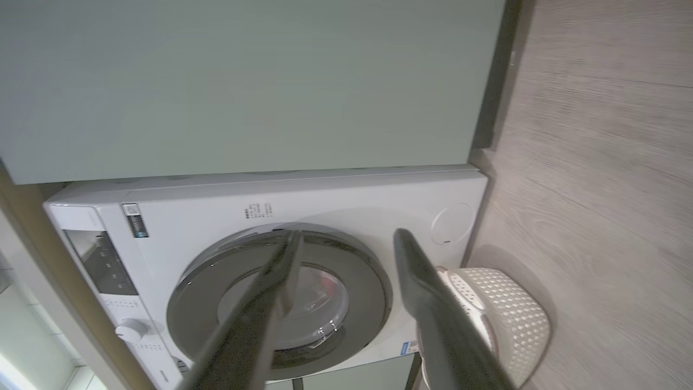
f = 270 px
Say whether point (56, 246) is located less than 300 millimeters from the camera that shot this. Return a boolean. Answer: false
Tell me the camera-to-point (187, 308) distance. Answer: around 543 millimeters
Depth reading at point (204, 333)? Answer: around 604 millimeters
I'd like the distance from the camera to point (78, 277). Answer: around 490 millimeters
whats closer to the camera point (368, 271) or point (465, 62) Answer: point (465, 62)
